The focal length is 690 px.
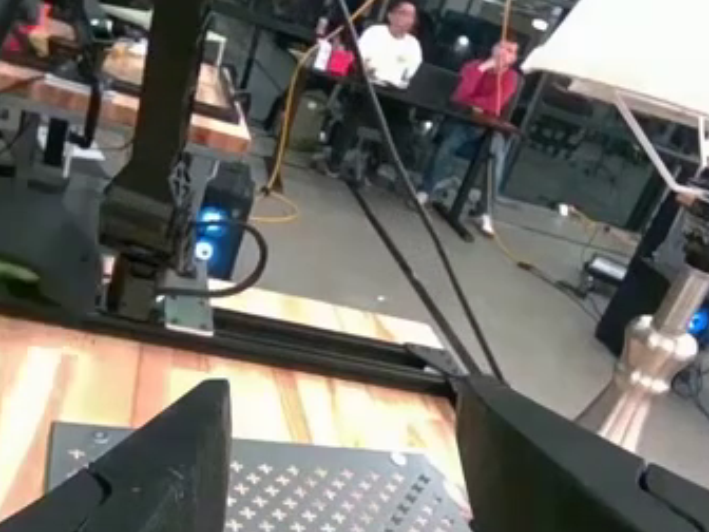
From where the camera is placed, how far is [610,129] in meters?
5.404

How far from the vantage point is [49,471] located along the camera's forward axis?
47.1 cm

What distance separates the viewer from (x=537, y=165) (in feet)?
18.032

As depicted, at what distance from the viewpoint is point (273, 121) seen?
5234mm

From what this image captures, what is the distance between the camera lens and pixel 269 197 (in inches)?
161.77

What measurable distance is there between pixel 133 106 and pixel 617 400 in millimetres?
1365

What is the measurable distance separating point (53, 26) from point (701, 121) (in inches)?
73.22

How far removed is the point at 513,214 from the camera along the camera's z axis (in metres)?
5.511

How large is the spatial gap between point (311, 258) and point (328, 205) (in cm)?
101.4

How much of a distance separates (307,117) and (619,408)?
15.372 feet

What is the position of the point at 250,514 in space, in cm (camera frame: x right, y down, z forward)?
(-8.0, 18.8, 50.8)

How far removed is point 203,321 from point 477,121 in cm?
365.2

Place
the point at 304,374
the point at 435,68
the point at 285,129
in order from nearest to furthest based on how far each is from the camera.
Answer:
the point at 304,374 → the point at 435,68 → the point at 285,129

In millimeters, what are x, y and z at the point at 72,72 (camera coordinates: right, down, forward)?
(-659, -451, 1575)

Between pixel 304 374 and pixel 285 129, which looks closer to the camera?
pixel 304 374

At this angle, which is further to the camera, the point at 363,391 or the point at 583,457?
the point at 363,391

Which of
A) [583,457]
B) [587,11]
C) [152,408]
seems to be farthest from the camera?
[152,408]

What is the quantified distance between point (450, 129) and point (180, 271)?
412.0cm

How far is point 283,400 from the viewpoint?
26.29 inches

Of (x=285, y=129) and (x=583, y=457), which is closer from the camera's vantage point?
(x=583, y=457)

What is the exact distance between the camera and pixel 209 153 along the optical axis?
1617mm

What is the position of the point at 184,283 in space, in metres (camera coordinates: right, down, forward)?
(-0.188, 0.020, 0.746)

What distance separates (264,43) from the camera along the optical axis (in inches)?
203.32
